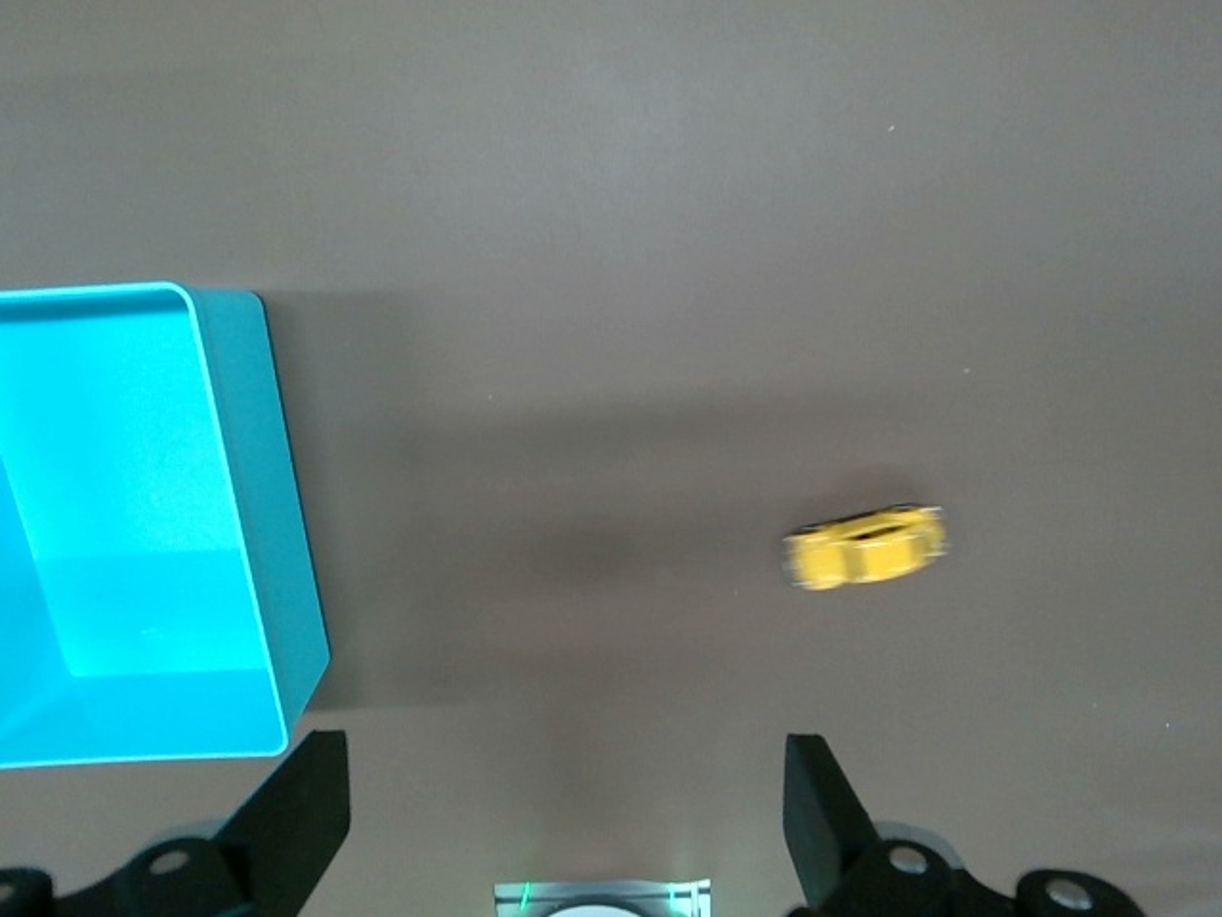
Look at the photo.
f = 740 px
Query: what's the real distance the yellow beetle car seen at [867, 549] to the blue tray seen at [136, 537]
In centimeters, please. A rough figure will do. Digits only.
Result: 56
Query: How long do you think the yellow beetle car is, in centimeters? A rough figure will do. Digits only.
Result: 12
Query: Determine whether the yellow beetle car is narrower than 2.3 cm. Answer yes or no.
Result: no
